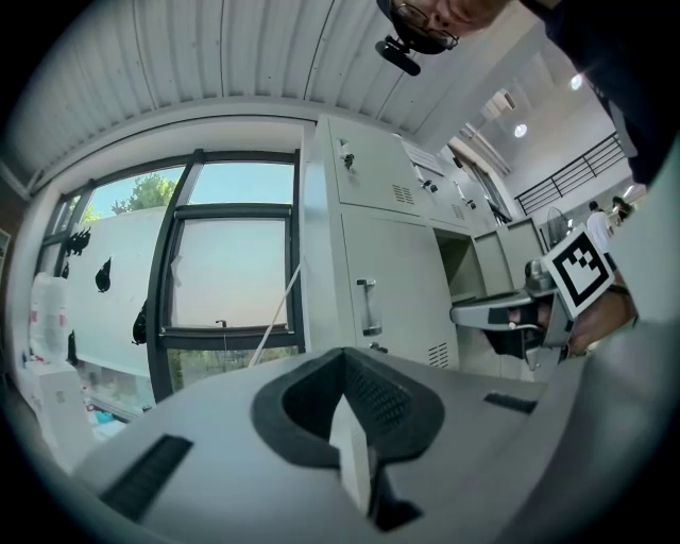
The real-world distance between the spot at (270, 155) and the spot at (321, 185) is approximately 50.5 inches.
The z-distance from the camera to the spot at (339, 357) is 3.9 inches.
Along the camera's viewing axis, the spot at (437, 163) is 23.7 inches out.
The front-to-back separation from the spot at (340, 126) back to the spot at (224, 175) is 24.2 inches.
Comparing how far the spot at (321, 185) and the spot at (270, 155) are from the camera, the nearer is the spot at (321, 185).
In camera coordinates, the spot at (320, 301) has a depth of 16.4 inches.
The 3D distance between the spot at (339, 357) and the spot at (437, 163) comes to 34.7 inches.
